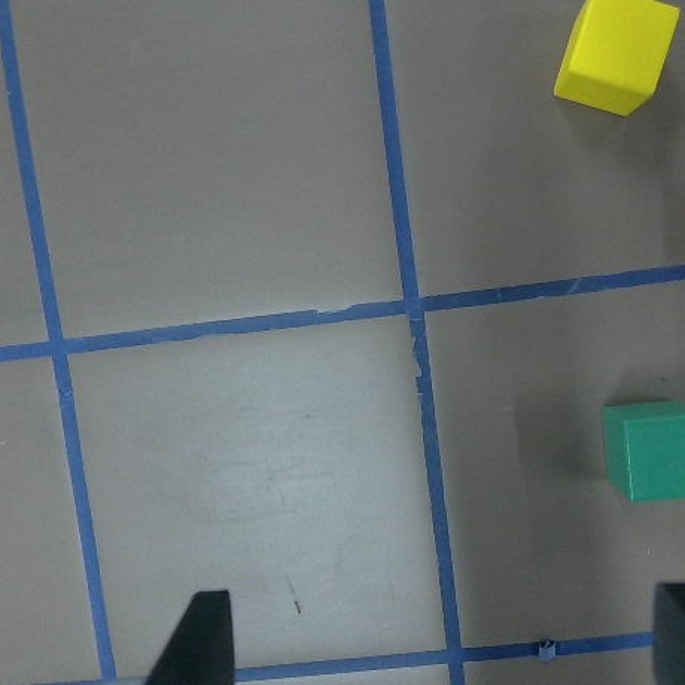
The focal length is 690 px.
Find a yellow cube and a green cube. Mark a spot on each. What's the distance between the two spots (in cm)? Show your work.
Yellow cube: pixel (623, 32), depth ≈ 38.2 cm
Green cube: pixel (655, 441), depth ≈ 40.2 cm
Difference across the image ≈ 23.1 cm
Depth difference = 40.2 − 38.2 = 2.0 cm
Total distance = √(difference across the image² + depth difference²) = √(23.1² + 2.0²) = 23.2 cm
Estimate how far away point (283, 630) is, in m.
0.476
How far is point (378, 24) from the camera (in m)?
0.436
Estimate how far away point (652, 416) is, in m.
0.407
